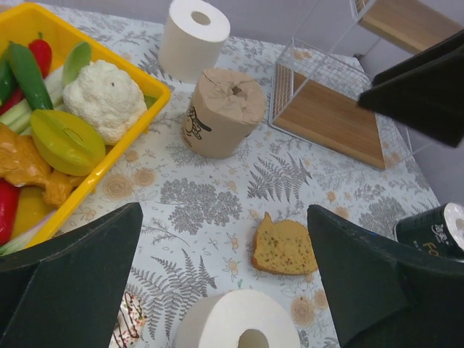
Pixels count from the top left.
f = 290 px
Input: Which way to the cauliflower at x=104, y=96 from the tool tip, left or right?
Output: Left.
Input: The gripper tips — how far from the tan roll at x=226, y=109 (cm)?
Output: 26 cm.
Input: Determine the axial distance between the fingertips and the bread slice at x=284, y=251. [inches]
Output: 4 in.
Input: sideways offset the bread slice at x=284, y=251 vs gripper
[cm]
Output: 9 cm right.
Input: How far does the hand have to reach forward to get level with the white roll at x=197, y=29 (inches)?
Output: 16 in.
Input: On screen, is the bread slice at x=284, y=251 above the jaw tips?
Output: No.
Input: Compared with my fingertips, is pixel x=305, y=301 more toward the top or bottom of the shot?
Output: Bottom.
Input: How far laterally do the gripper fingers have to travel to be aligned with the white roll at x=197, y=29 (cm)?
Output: 5 cm left.
